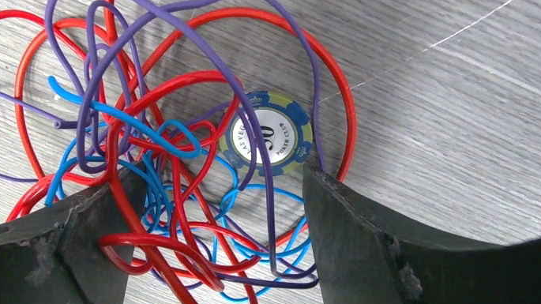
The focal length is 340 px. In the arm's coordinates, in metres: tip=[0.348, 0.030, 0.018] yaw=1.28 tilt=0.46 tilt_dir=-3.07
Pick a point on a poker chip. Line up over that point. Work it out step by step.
Poker chip: pixel (283, 116)
Where the gripper would land: (226, 162)
Offset right in the picture ≈ 0.025 m
Offset up in the picture ≈ 0.026 m
Picture right, in the arm's axes = (cos(yaw), sin(yaw)) = (cos(1.28), sin(1.28)) = (0.287, 0.958)
Picture up, in the arm's axes = (-sin(yaw), cos(yaw)) = (-0.958, 0.287)
Move = offset right · picture right + offset up · picture up = 0.025 · (0.287, 0.958) + 0.026 · (-0.958, 0.287) = (-0.018, 0.031) m
Target = tip + move = (0.348, 0.030) + (-0.018, 0.031) = (0.330, 0.061) m
Distance to move = √((-0.018)² + 0.031²) = 0.036 m
Already lined up (within 0.02 m)? 0.036 ≥ 0.02, so no
